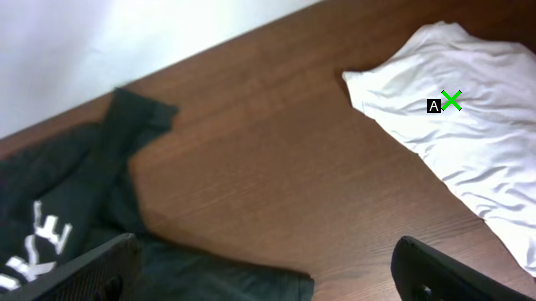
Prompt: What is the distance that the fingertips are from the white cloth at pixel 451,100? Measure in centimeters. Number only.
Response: 43.9

